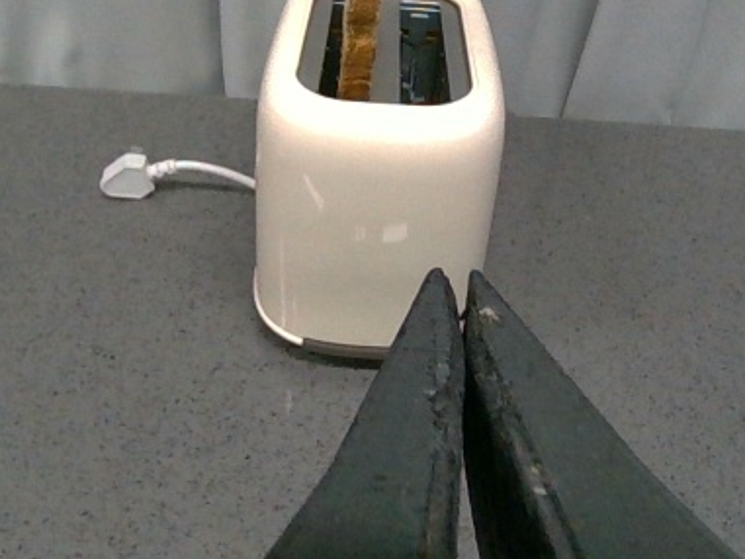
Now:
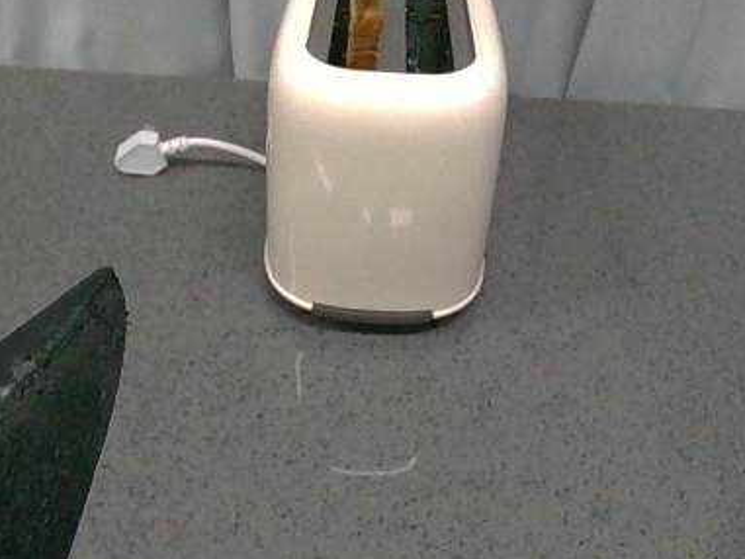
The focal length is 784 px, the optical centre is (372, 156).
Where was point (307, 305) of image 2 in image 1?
[298, 340]
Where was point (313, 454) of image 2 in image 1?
[302, 499]
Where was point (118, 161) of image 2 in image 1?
[104, 184]
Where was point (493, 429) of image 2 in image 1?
hidden
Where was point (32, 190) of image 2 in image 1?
[15, 214]
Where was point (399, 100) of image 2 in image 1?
[393, 133]
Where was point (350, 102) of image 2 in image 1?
[342, 134]
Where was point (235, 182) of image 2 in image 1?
[225, 206]
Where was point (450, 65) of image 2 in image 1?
[446, 92]
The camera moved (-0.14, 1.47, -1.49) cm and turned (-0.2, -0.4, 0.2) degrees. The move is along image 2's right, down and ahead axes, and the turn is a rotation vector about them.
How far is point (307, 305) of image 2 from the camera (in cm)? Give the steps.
Same point in image 1: (298, 340)
Lens distortion: small
Without the rotation = (298, 340) rotated by (0.2, 0.4, -0.2) degrees = (304, 337)
Disparity in y = 337 - 305 = 32 px
Pixels from centre = 337 - 156 = 181 px
Depth = (focal length * move down - pixels from centre * move ahead) / disparity = (784 * 1.47 - 181 * (-1.49)) / 32 = (1152.48 - (-269.69)) / 32 = 1422.17 / 32 = 44.4 cm
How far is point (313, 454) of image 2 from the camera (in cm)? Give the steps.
Same point in image 1: (302, 499)
Lens distortion: small
Without the rotation = (302, 499) rotated by (0.2, 0.4, -0.2) degrees = (309, 496)
Disparity in y = 496 - 454 = 42 px
Pixels from centre = 496 - 156 = 340 px
Depth = (focal length * move down - pixels from centre * move ahead) / disparity = (784 * 1.47 - 340 * (-1.49)) / 42 = (1152.48 - (-506.6)) / 42 = 1659.08 / 42 = 39.5 cm
